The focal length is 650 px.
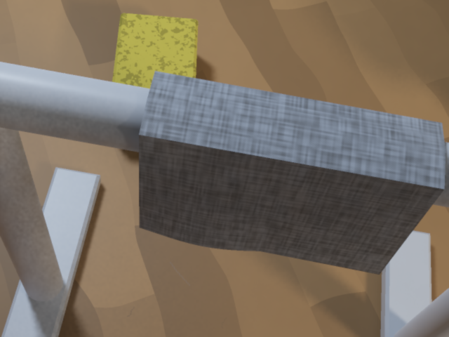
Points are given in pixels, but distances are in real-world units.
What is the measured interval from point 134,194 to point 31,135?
0.09 m

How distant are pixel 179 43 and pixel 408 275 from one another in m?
0.22

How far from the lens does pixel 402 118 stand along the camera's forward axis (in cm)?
22.5

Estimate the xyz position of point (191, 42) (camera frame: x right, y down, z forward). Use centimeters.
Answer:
(-2.3, -8.9, 46.3)

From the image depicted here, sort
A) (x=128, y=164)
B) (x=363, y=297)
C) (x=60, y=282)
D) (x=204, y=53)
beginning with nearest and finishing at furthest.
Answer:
(x=60, y=282) → (x=363, y=297) → (x=128, y=164) → (x=204, y=53)

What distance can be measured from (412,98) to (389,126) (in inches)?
11.93

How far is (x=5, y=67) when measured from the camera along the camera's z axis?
219 mm

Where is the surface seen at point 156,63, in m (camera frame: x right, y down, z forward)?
(-0.047, -0.072, 0.450)

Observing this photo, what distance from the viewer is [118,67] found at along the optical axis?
0.45 metres

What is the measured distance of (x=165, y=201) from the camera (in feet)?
0.80

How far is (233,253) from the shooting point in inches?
16.80

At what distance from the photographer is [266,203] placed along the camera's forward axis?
0.769 ft

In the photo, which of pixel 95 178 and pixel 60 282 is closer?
pixel 60 282

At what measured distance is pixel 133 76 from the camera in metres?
0.44

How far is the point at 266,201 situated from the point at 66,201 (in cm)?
22.0

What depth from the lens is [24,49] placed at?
491 mm

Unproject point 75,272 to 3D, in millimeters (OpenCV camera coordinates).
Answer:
(-92, 65, 405)

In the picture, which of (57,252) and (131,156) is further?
(131,156)

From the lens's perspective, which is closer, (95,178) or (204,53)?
(95,178)

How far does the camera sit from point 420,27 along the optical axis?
1.796 feet

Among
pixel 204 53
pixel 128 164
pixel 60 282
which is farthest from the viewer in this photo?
pixel 204 53

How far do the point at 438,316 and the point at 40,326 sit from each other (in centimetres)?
22.1

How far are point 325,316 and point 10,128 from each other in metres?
0.26
